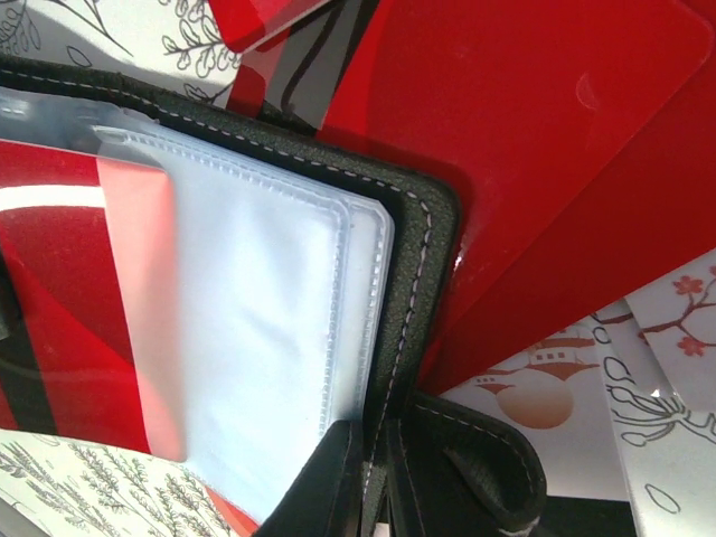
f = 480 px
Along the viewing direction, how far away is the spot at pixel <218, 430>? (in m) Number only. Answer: 0.115
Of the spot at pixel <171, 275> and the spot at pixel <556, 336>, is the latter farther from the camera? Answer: No.
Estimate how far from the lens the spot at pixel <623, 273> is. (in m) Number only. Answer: 0.065
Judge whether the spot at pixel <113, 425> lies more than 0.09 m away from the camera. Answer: Yes.
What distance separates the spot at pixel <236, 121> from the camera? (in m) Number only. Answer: 0.079
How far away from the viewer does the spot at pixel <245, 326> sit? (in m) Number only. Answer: 0.093
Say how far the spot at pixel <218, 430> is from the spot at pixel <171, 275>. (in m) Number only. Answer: 0.042
